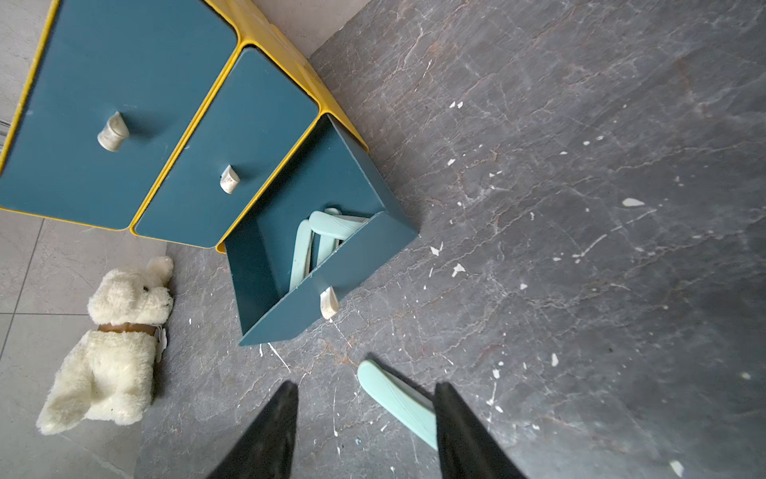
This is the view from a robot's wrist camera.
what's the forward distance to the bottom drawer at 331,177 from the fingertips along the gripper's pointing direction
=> 0.248 metres
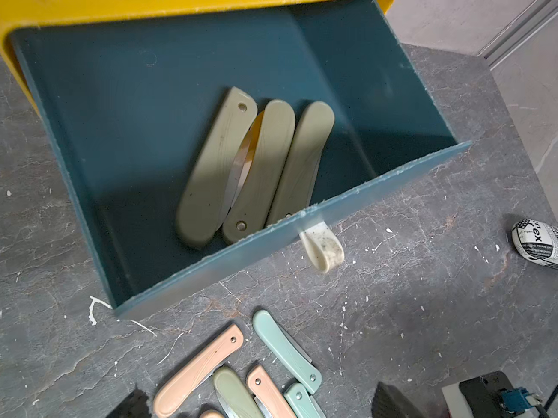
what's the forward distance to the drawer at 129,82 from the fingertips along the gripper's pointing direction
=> 0.125 metres
